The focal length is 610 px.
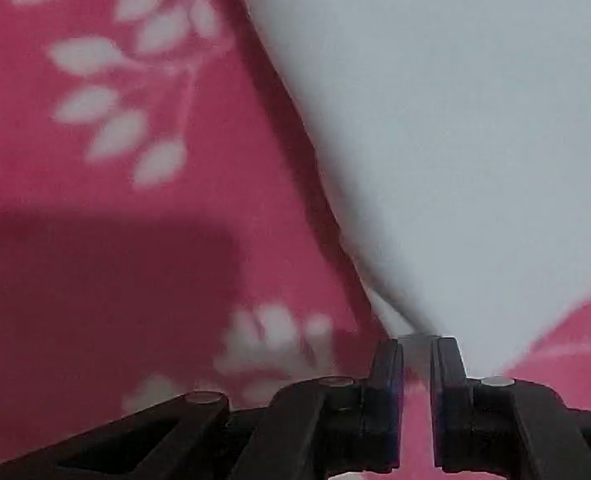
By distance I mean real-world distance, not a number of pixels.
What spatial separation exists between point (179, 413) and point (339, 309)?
0.114 meters

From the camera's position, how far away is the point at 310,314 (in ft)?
0.639

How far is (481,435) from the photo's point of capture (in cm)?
8.8

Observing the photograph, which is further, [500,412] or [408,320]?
[408,320]

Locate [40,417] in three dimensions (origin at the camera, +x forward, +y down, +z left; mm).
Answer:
(175, 54, 81)

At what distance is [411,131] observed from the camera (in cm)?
19.1

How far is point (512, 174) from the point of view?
0.655 feet

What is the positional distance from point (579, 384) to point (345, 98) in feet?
0.470

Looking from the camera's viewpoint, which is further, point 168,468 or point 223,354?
point 223,354

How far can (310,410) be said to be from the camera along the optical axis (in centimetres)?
8.6

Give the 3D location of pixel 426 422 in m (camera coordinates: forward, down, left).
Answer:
(0.201, 0.063, -0.043)

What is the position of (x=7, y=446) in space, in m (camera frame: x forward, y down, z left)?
(0.171, 0.064, 0.093)

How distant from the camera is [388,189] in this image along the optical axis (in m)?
0.189

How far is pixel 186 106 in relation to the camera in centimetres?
18.7

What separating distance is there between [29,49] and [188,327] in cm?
10.0

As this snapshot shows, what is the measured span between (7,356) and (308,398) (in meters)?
0.123

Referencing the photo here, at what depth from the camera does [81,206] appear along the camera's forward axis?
7.07 inches

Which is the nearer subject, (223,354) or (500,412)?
(500,412)

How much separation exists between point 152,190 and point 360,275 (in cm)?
7.1

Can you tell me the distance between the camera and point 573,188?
0.207m

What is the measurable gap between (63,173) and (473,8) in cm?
14.5
